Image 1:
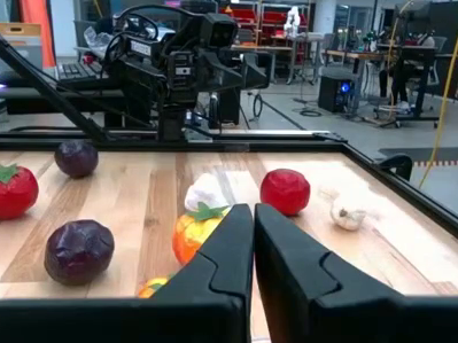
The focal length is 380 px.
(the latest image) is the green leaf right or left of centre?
Left.
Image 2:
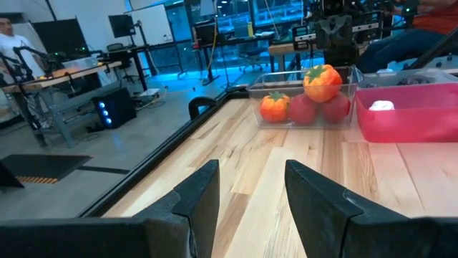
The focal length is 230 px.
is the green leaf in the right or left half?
Right.
